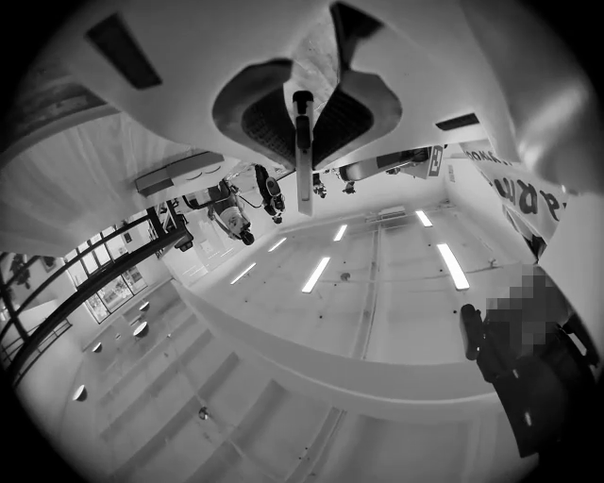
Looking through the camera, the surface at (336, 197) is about 5.55m away.
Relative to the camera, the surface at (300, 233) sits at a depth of 6.80m.
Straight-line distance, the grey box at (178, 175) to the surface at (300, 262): 5.17m.
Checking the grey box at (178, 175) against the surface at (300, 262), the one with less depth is the grey box at (178, 175).
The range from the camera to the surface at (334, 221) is 5.87m.
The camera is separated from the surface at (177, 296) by 5.27m.
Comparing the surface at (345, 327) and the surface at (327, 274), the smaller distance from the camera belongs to the surface at (345, 327).
